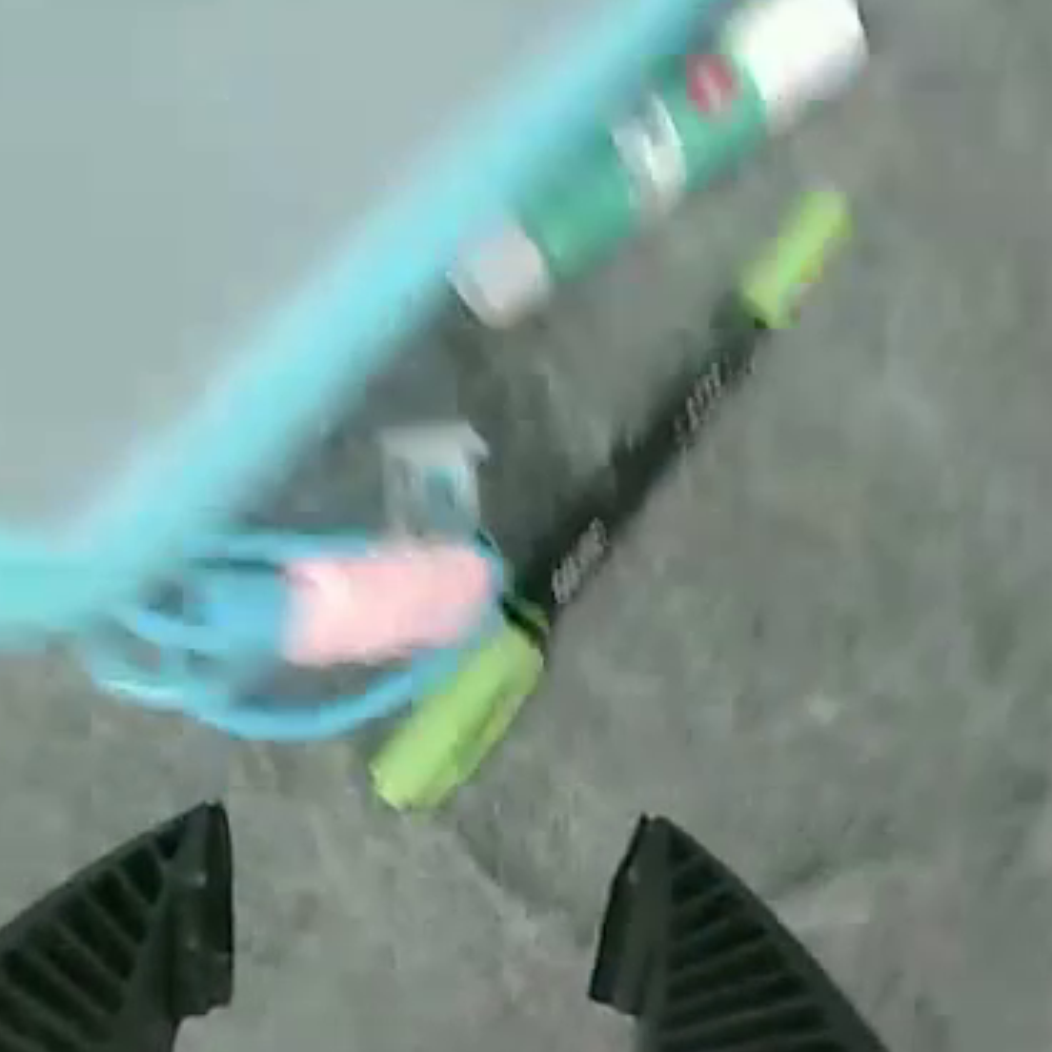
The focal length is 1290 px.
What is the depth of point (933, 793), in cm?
26.5
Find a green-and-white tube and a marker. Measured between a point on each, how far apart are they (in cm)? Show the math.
Green-and-white tube: pixel (793, 41), depth ≈ 23.7 cm
Marker: pixel (450, 733), depth ≈ 24.7 cm
Difference across the image ≈ 14.2 cm
Depth difference = 24.7 - 23.7 = 1.0 cm
Distance = sqrt(difference across the image^2 + depth difference^2) = sqrt(14.2^2 + 1.0^2) = 14.2 cm
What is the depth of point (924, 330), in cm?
25.5
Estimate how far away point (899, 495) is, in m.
0.257
